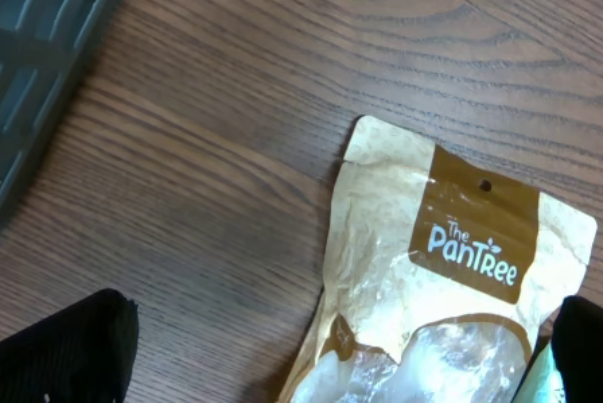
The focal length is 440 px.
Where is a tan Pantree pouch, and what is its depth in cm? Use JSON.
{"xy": [459, 248], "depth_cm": 21.4}
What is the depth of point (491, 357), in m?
0.23
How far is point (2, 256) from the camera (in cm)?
22.5
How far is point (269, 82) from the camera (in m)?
0.23
